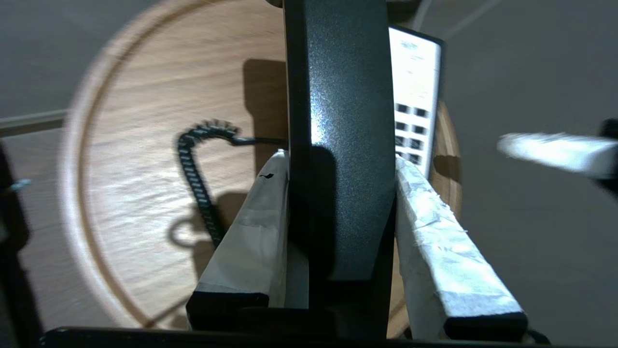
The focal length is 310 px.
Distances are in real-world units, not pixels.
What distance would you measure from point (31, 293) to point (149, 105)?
2.522 ft

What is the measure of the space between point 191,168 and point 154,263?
9.2cm

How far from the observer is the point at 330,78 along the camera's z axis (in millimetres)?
116

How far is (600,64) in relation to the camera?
52.5 cm

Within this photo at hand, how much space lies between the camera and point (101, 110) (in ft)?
0.895

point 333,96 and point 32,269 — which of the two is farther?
point 32,269

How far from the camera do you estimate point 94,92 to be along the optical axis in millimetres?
269

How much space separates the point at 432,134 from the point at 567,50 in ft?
1.539

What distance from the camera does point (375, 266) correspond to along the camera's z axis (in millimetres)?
123

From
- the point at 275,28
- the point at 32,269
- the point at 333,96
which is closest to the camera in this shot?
the point at 333,96

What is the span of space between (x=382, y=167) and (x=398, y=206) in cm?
1.6

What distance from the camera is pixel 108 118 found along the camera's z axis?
274 millimetres

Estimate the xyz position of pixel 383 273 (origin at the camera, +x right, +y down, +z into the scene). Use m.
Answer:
(0.030, 0.037, 0.124)

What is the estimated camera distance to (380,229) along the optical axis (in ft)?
0.395

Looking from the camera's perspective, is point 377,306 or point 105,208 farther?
point 105,208

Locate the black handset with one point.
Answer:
(347, 96)

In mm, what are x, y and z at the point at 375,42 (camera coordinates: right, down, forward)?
(26, -52, 120)

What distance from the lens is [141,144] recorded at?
281mm
